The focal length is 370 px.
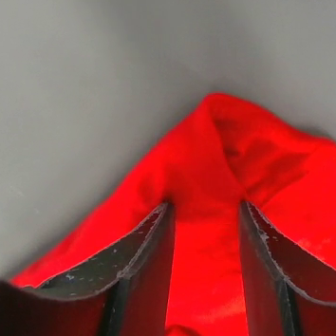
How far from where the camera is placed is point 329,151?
0.127m

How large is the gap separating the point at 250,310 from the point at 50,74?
0.112 meters

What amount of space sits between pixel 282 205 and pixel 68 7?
0.108m

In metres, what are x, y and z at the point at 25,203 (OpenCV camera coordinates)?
(-0.064, 0.016, 0.179)

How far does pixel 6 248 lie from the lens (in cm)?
19.4

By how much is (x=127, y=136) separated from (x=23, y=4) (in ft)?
0.197

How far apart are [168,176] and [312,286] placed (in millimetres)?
84

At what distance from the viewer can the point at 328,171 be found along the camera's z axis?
0.429ft

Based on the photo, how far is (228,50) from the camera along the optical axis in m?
0.127

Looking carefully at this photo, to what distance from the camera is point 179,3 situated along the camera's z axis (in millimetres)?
125

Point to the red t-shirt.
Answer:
(292, 184)

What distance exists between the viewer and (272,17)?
0.119 meters

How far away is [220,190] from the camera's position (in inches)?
5.66

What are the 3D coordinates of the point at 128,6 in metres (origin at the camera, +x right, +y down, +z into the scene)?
(-0.013, -0.056, 0.130)

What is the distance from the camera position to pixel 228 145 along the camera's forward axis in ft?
0.450

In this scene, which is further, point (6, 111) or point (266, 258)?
point (6, 111)

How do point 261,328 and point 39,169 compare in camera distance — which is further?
point 39,169

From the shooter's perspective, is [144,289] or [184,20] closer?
[144,289]
